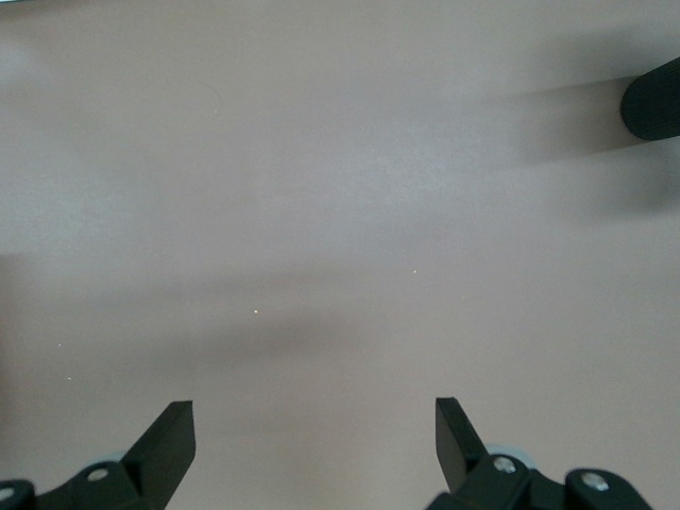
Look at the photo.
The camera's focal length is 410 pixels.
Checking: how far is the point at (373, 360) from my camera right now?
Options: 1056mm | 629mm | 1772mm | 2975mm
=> 629mm
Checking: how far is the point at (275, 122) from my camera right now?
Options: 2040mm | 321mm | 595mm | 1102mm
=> 595mm
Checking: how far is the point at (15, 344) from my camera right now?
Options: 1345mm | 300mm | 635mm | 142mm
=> 635mm
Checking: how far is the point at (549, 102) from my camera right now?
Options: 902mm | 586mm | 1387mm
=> 586mm
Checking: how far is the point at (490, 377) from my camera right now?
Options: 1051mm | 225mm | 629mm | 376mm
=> 629mm
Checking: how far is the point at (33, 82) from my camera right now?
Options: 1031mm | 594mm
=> 594mm
